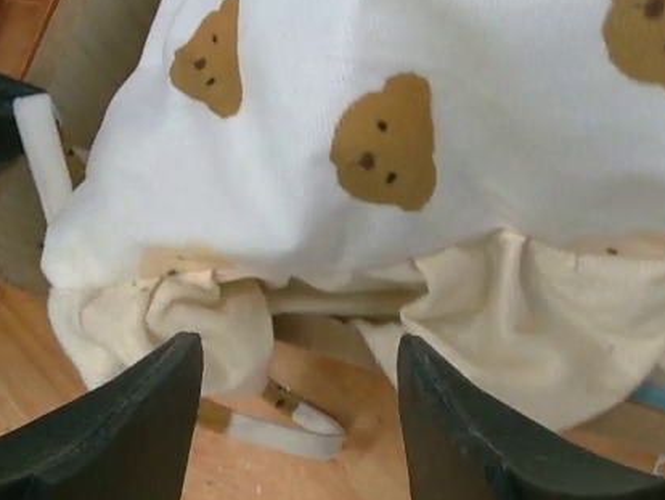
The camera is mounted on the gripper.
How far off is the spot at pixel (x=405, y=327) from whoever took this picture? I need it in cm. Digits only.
20.3
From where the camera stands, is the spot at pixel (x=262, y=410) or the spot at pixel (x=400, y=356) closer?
spot at pixel (x=400, y=356)
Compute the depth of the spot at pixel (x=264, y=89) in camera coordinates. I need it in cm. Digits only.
18.2
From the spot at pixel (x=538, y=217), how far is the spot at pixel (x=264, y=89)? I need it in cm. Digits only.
8.6
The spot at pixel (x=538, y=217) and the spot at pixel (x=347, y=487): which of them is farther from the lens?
spot at pixel (x=347, y=487)
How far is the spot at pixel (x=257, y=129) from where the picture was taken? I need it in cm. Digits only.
18.4
